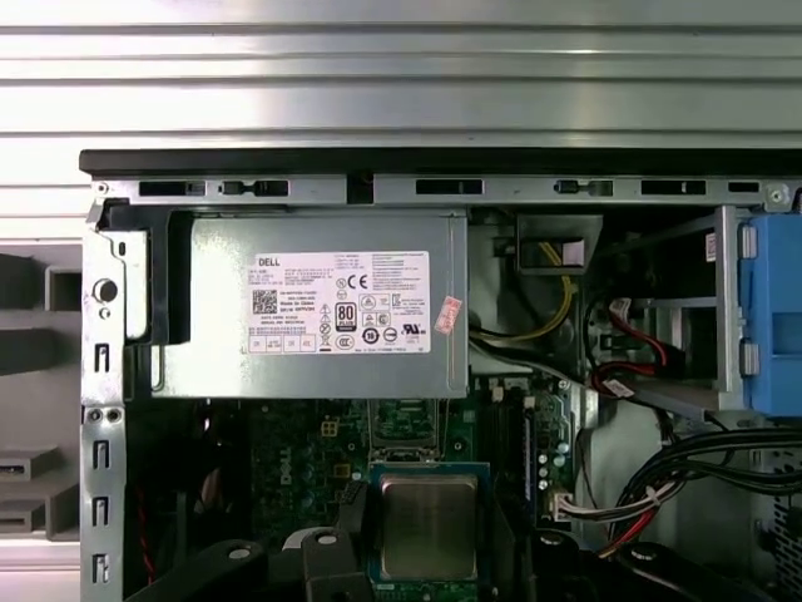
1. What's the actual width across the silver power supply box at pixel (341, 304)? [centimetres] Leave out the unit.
7.9
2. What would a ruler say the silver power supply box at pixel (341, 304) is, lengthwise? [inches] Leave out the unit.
4.6
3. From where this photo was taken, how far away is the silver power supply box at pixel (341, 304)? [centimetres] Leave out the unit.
20.9
